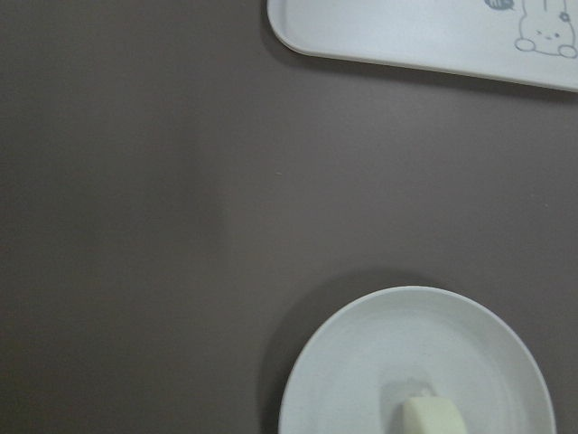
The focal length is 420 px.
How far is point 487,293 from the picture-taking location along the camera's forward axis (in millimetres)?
341

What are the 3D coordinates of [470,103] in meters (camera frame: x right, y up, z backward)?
(0.157, 0.101, -0.365)

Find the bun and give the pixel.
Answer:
[433,418]

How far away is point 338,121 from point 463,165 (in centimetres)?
11.3

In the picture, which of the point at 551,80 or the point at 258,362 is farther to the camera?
the point at 551,80

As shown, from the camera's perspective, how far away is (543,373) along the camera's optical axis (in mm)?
333

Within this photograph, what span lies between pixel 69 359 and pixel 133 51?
25.2 centimetres

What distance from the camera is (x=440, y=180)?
0.353 meters

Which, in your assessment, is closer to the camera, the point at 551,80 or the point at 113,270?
the point at 113,270

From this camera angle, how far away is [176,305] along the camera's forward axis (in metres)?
0.325

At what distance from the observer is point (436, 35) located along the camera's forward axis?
37.0 centimetres

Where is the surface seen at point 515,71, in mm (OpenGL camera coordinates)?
(199, 130, -369)

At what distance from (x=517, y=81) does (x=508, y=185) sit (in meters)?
0.094

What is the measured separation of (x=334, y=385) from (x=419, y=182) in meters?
0.177

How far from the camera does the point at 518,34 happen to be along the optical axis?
376 millimetres

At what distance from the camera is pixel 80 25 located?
1.160 ft

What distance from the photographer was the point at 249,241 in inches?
13.23
